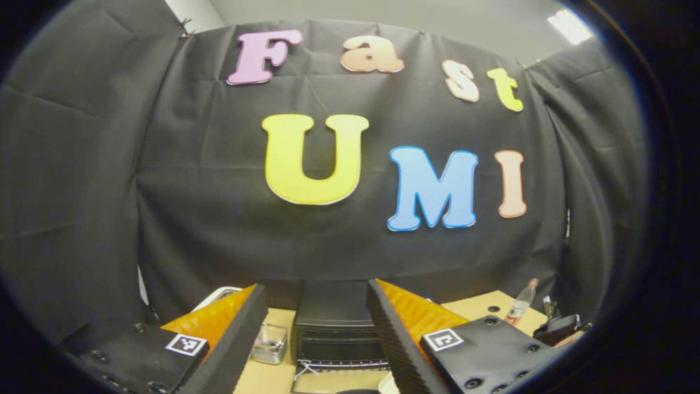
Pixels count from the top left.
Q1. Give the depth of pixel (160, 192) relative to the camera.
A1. 567 mm.

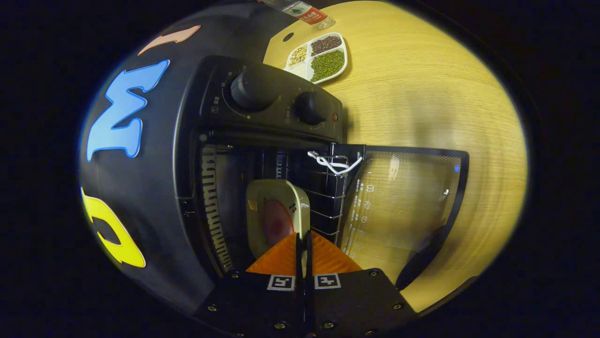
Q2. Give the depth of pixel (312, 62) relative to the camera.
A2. 208 mm.

